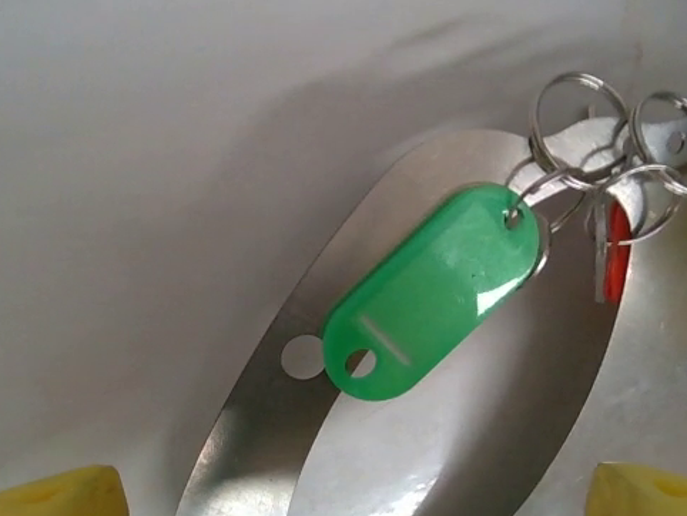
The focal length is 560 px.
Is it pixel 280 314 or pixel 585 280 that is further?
pixel 585 280

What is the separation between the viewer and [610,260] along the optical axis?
132 mm

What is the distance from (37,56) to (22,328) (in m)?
0.053

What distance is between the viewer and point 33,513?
0.244ft

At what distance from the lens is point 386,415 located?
129 mm

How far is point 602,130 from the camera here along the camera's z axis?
4.91 inches

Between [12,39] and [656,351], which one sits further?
[656,351]

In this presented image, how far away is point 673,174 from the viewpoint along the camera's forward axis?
0.410ft

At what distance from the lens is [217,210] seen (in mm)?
119

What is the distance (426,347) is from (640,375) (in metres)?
0.065

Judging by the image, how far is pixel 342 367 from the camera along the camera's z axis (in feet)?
0.357

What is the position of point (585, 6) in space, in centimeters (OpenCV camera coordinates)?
(6.0, -6.2, 14.1)

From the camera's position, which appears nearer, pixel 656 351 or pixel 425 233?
pixel 425 233

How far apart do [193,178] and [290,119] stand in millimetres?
24

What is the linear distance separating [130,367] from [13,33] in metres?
0.069

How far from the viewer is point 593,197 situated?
12.6cm

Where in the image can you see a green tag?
(432, 292)

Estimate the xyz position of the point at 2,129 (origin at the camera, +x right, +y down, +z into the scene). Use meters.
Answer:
(-0.066, -0.025, 0.109)
